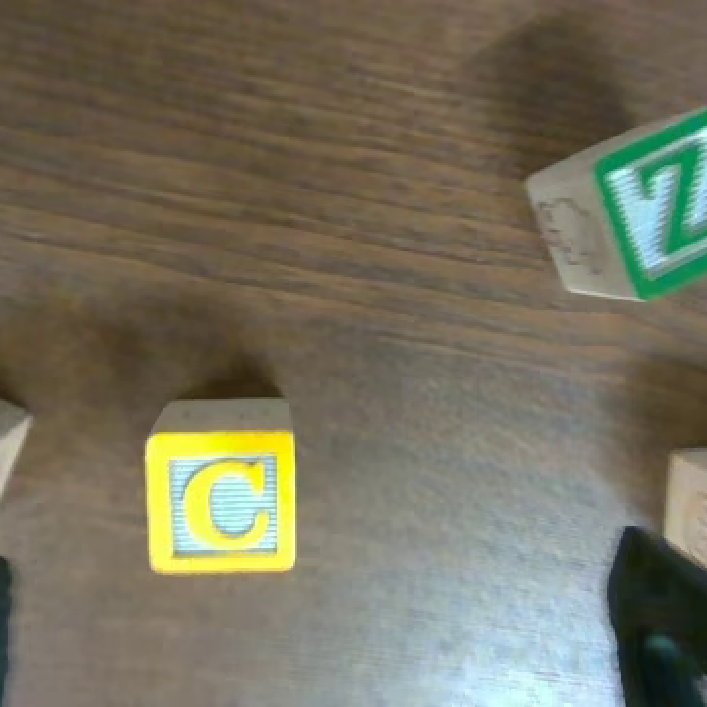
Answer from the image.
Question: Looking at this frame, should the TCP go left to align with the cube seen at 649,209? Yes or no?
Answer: no

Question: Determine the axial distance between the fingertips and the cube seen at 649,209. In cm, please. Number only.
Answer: 5.5

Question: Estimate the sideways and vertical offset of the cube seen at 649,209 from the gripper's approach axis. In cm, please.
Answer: right 7.2 / up 4.3

